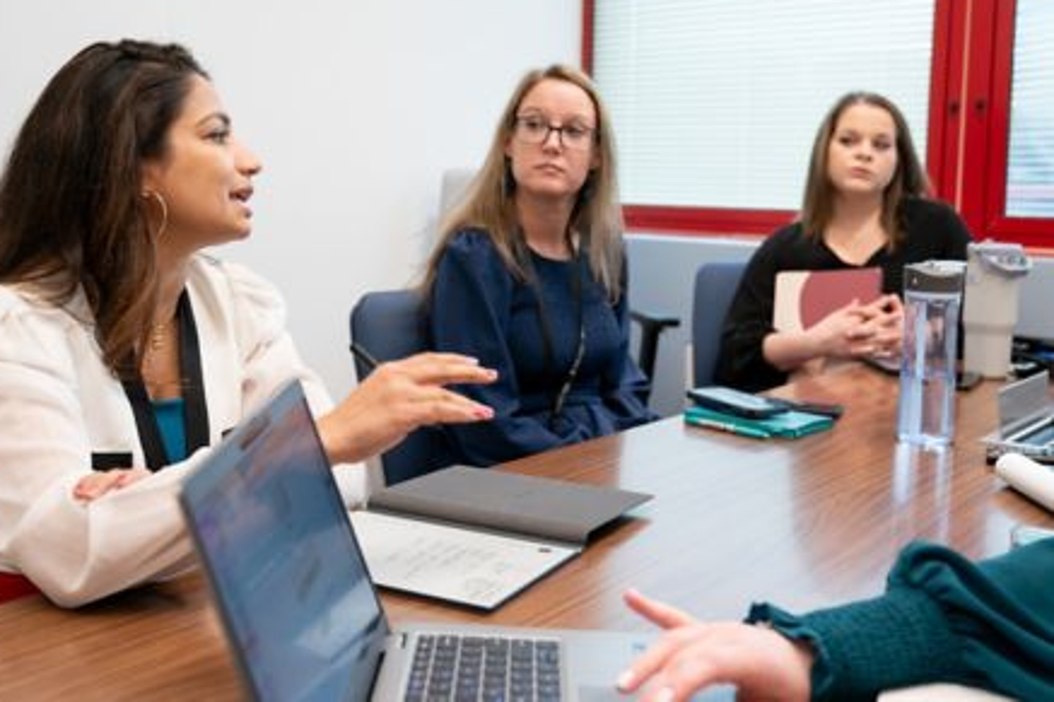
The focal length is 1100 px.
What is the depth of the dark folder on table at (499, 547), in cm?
122.6
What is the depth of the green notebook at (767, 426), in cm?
179.6
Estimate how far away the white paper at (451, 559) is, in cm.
114.0
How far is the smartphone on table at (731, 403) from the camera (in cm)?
182.6
